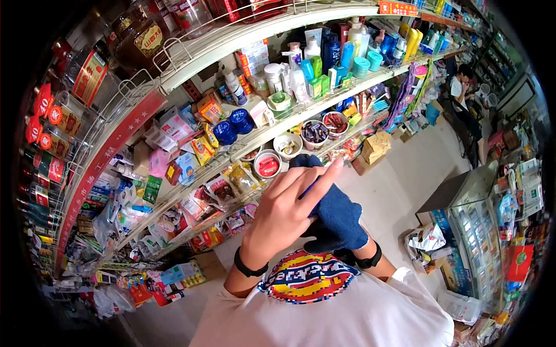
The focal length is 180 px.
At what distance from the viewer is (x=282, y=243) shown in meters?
0.264

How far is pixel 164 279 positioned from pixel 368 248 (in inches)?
56.86

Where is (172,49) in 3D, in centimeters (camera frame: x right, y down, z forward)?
(-27.2, -30.9, 27.6)

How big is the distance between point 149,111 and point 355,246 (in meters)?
0.448

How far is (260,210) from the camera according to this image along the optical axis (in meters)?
0.272

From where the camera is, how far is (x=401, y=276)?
1.050ft

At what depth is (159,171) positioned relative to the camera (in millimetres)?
583

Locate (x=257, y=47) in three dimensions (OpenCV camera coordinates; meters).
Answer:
(-0.097, -0.454, 0.491)

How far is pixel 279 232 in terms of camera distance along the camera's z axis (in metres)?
0.253

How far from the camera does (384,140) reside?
1306 mm

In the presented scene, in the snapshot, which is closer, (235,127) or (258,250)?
(258,250)

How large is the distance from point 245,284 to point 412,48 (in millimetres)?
1227

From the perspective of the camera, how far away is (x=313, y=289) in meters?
0.279

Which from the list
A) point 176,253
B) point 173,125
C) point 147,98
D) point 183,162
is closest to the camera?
point 147,98

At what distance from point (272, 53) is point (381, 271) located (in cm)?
84.4

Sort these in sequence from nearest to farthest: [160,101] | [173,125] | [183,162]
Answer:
[160,101], [173,125], [183,162]

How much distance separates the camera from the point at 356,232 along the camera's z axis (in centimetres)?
26.1

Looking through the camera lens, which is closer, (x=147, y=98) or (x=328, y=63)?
(x=147, y=98)

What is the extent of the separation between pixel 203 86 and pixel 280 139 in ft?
1.680

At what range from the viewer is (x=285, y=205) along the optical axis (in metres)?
0.237

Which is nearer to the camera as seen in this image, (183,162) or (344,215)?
(344,215)

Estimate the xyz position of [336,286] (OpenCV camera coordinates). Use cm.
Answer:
(9.3, 19.8, 27.0)

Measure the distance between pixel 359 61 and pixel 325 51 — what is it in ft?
0.511
